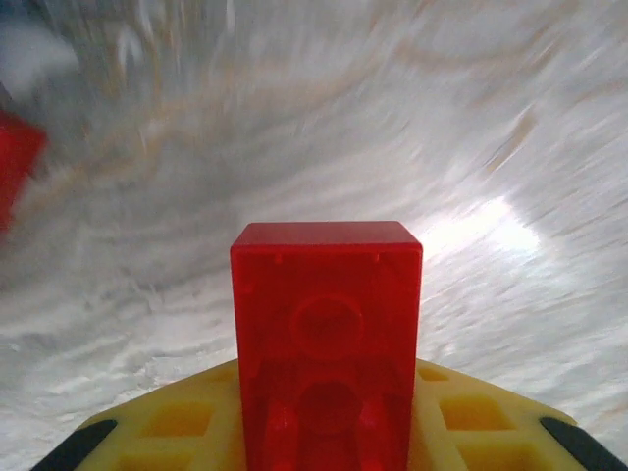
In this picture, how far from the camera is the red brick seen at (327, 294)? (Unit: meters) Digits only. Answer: 0.06
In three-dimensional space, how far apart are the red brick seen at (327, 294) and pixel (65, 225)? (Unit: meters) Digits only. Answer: 0.10
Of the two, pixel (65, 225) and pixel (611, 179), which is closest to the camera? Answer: pixel (65, 225)
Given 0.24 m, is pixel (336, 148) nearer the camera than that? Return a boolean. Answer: True
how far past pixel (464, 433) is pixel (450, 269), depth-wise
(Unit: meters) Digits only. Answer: 0.08
